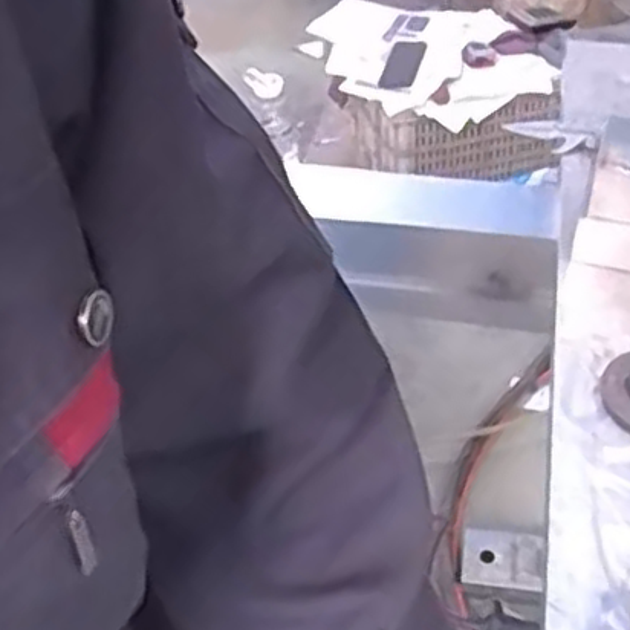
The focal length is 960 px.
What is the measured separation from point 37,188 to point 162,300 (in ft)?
0.322

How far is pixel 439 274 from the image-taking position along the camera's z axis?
1.191 meters

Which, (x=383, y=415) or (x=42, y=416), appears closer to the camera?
(x=42, y=416)

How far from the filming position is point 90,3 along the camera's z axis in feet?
0.911

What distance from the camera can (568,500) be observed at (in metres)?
0.812

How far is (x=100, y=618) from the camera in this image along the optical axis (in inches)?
11.87

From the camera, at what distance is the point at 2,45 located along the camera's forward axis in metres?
0.236

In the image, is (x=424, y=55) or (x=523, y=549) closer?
(x=523, y=549)

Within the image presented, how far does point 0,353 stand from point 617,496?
2.167ft

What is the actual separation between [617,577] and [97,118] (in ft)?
2.019

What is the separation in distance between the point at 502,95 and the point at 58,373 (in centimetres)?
169.6

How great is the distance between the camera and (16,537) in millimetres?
258

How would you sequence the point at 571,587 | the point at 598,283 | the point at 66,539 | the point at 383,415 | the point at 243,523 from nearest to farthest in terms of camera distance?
the point at 66,539 → the point at 243,523 → the point at 383,415 → the point at 571,587 → the point at 598,283

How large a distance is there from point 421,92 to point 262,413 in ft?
5.055

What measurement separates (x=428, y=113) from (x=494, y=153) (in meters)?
0.157

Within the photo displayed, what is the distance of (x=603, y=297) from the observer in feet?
3.125

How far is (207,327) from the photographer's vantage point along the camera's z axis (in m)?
0.368

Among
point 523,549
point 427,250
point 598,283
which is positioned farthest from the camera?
point 523,549

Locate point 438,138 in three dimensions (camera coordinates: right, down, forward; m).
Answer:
(0.238, -0.342, 1.842)

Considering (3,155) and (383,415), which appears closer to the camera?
(3,155)

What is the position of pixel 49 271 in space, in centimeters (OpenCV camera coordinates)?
(-6.8, -1.1, 25.4)

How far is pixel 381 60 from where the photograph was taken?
6.405 ft

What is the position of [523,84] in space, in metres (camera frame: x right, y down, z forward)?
(0.407, -0.449, 1.839)
